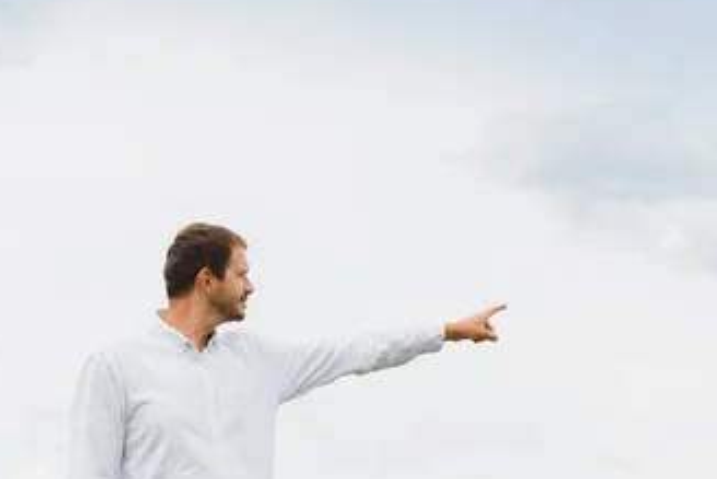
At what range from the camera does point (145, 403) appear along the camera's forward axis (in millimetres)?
5362

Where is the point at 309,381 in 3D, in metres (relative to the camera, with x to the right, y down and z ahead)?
(-0.20, 0.59, 5.96)

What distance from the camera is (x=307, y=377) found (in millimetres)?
5942

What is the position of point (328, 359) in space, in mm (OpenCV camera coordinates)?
(-123, 505, 6002)

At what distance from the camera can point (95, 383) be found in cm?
534

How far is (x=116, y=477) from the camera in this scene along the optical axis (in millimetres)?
5352

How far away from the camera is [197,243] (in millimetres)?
5554

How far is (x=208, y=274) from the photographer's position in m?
5.53

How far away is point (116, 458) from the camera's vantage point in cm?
533

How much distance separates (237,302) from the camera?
18.2ft

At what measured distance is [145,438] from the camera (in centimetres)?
535
